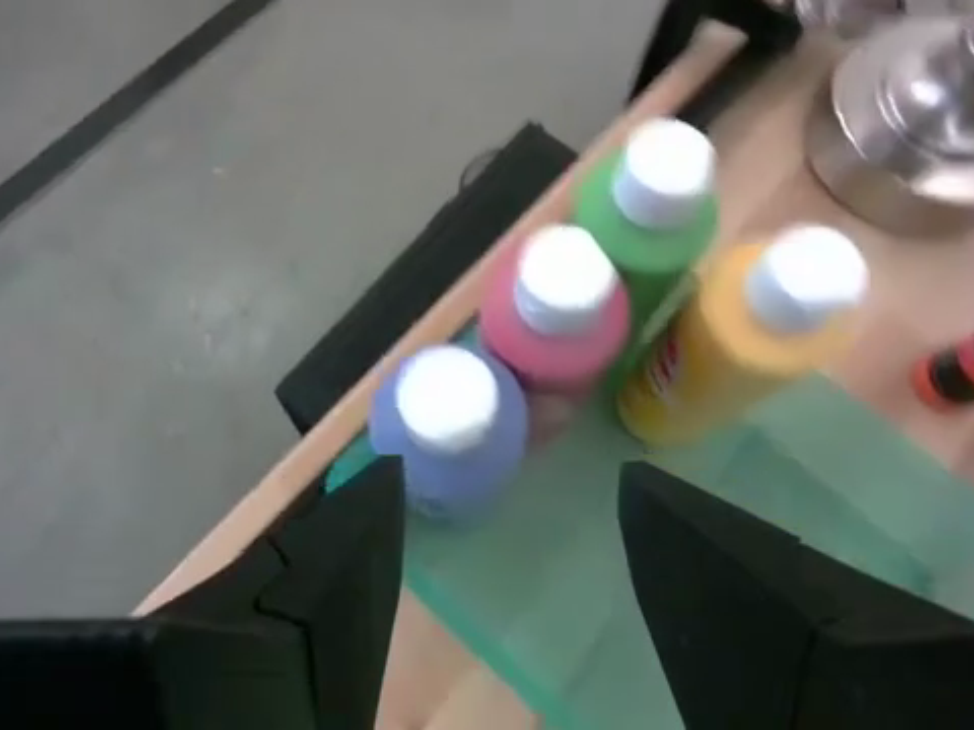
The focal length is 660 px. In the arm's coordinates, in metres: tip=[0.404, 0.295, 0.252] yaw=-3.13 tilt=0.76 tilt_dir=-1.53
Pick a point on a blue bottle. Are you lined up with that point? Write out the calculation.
Blue bottle: at (447, 424)
Going straight down, the gripper lands at: (487, 596)
Error right in the picture ≈ -0.014 m
Error up in the picture ≈ 0.031 m
Picture right, in the arm's axes = (cos(yaw), sin(yaw)) = (cos(-3.13), sin(-3.13)) = (-1.000, -0.012)
Picture up, in the arm's axes = (-sin(yaw), cos(yaw)) = (0.012, -1.000)
Move = error right * picture right + error up * picture up = -0.014 * (-1.000, -0.012) + 0.031 * (0.012, -1.000) = (0.014, -0.031) m
Goal = tip + move = (0.404, 0.295) + (0.014, -0.031) = (0.418, 0.264) m
Distance to move = sqrt(0.014^2 + (-0.031)^2) = 0.034 m
Lined up (within 0.02 m)? 0.034 >= 0.02, so no
